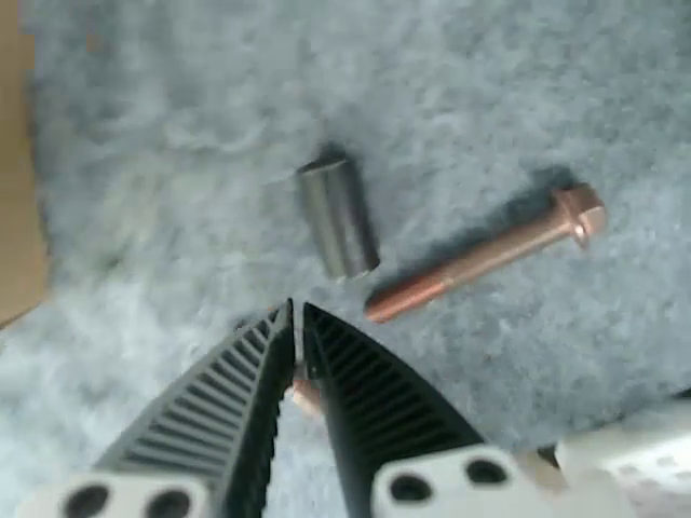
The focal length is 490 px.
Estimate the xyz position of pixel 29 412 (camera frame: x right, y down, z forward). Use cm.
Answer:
(-13.0, 6.2, 20.1)

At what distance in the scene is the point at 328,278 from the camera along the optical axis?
0.544 ft

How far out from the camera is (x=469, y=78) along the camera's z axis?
0.480ft

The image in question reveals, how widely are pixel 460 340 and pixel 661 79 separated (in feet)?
0.324

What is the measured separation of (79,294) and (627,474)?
0.202 m

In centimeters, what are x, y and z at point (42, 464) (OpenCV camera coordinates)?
(-12.9, 8.6, 20.7)

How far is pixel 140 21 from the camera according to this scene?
15.4 cm

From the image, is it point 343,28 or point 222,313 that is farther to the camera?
point 222,313

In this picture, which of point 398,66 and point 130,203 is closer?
point 398,66

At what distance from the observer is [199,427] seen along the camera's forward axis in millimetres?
87

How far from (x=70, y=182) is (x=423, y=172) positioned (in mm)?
123

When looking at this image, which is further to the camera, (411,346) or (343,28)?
(411,346)

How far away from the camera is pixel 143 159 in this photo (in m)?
0.166

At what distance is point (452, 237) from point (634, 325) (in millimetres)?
65

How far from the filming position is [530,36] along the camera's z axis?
142 mm

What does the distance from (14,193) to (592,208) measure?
0.600ft

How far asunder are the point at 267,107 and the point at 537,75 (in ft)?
0.271

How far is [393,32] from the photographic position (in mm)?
145

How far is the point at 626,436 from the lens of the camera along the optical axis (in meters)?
0.160

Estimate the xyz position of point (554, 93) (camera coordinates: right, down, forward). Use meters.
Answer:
(0.062, -0.050, 0.145)

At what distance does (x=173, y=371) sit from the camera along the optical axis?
0.185 m
